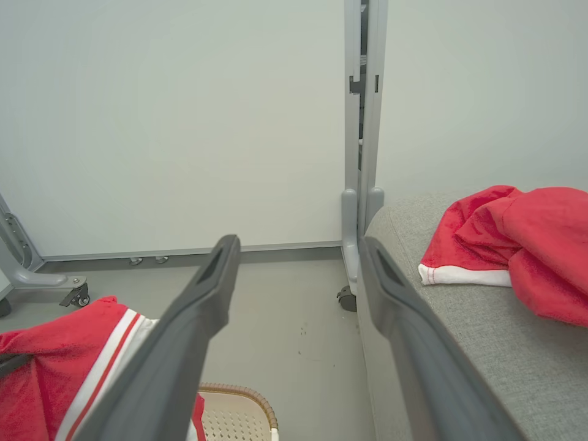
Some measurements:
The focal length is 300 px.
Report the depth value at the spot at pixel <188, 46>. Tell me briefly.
0.655m from the camera.
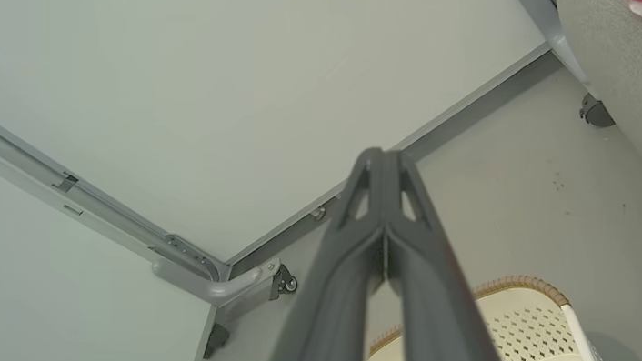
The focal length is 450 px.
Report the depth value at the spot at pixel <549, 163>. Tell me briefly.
0.724m from the camera.
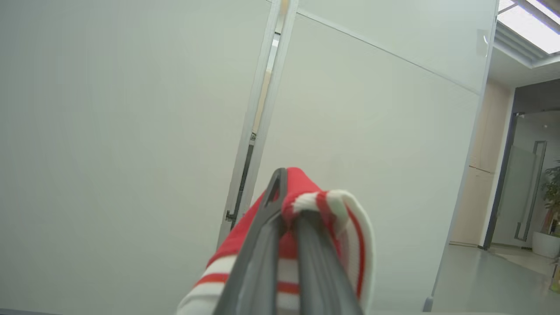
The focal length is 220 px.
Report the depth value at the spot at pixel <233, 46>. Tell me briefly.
0.714m from the camera.
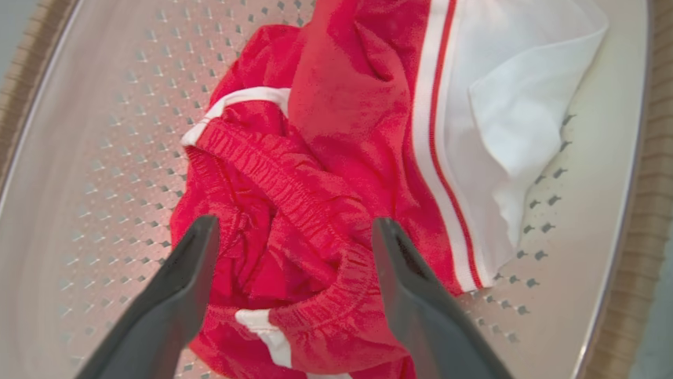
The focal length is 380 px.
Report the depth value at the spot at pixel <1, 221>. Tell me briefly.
0.146m from the camera.
